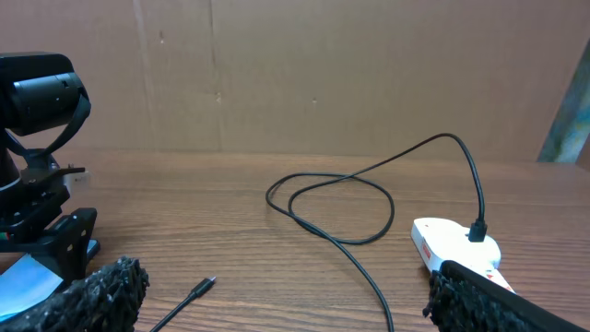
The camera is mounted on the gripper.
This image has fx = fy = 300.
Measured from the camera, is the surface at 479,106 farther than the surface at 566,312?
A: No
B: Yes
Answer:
B: Yes
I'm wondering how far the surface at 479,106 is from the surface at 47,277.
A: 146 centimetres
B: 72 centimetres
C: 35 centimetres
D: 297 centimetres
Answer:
B: 72 centimetres
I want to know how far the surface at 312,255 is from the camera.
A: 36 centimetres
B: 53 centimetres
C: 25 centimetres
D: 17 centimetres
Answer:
A: 36 centimetres
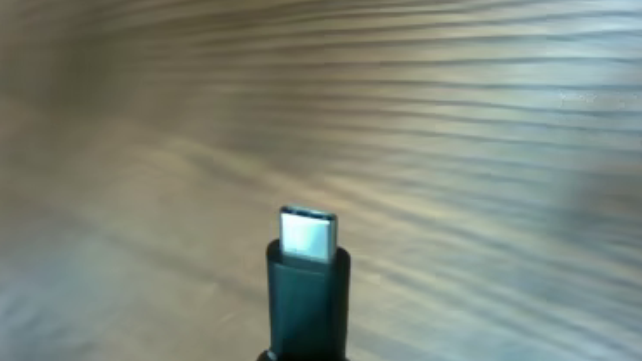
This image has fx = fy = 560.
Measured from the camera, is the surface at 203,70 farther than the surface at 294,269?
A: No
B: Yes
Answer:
B: Yes
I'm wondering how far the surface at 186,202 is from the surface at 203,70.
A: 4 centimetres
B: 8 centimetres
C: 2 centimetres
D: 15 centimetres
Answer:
B: 8 centimetres
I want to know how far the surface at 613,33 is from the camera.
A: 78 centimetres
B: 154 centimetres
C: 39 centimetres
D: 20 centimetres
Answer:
D: 20 centimetres
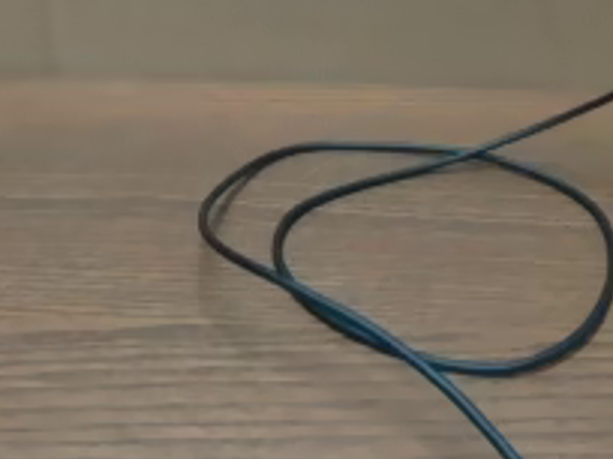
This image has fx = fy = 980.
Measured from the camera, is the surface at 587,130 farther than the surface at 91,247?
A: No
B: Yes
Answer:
B: Yes
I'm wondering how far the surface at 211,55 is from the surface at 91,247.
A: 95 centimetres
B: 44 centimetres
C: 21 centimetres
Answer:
C: 21 centimetres
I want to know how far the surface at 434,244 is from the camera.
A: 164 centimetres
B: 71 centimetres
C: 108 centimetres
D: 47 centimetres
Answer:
D: 47 centimetres
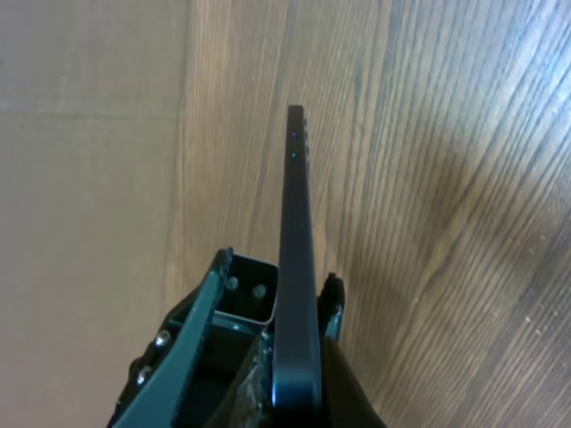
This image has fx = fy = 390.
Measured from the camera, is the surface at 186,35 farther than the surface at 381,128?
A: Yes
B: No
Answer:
A: Yes
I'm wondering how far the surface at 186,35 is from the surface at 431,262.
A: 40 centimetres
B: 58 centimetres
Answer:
A: 40 centimetres
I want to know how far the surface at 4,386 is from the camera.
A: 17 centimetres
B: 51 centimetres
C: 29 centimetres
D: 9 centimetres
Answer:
B: 51 centimetres
